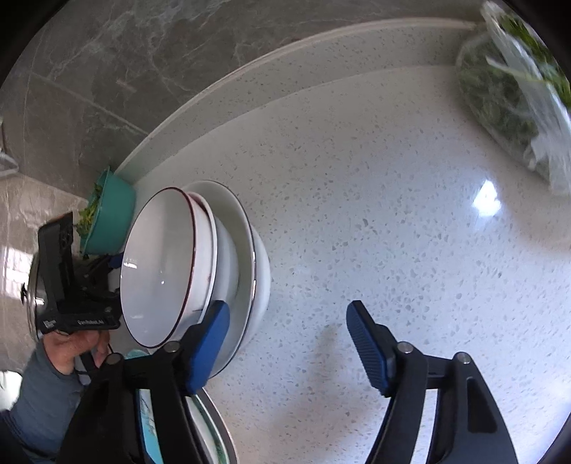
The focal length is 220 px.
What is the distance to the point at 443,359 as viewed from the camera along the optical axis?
0.199 feet

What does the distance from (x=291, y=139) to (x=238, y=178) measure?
0.068 metres

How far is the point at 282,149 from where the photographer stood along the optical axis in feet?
0.661

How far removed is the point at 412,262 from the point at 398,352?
7.8 centimetres

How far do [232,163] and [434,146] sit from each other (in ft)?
0.674

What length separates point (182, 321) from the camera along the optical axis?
93 millimetres

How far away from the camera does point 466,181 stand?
115 mm

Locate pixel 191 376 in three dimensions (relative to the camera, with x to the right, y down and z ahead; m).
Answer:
(-0.032, 0.045, 0.060)

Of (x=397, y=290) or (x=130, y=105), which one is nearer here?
(x=397, y=290)

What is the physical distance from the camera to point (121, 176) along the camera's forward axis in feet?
1.180

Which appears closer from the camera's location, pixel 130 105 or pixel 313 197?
pixel 313 197

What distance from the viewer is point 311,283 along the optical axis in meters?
0.156

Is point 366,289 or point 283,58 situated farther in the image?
point 283,58

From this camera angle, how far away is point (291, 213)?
0.179m

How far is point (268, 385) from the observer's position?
14.8 cm

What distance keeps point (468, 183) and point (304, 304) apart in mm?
155

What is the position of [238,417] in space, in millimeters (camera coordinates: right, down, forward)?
(-43, 157, 150)

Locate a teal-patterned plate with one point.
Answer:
[200,428]
